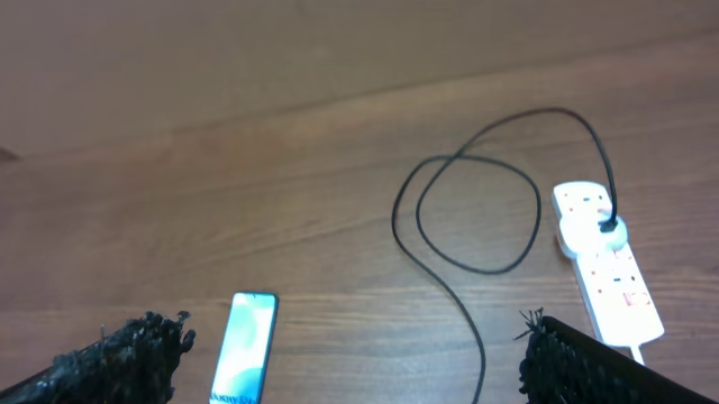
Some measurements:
the point at x=220, y=102 depth value = 71.5 cm
the point at x=684, y=305 depth estimate = 41.7 cm
the point at x=429, y=346 camera range = 46.7 cm
closer to viewer the point at x=620, y=315 vs the point at x=160, y=225 = the point at x=620, y=315
the point at x=160, y=225 to the point at x=429, y=346 straight line = 52.5 cm
the point at x=185, y=310 distance from lens = 58.1 cm
